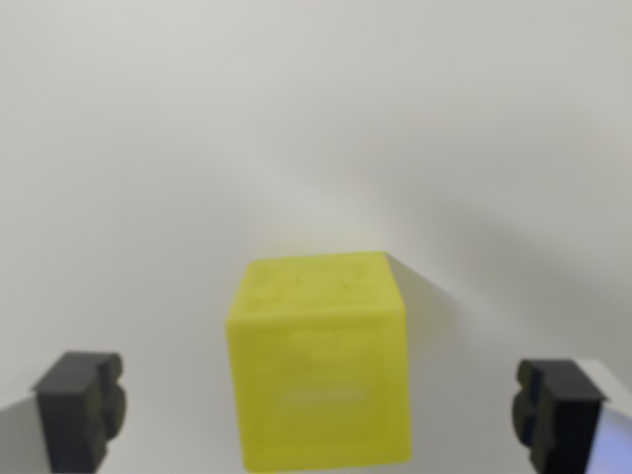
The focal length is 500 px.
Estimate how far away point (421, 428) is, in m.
0.21
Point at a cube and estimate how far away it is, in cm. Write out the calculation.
Location: (317, 323)
Endpoints: (231, 368), (406, 356)
Size in pixels = sqrt((406 - 231)^2 + (368 - 356)^2) = 175 px
Real size ≈ 5.1 cm
Depth = focal length * real size / size in pixels = 500 * 5.1 / 175 = 14.6 cm
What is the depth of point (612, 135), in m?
0.18
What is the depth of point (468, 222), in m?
0.19
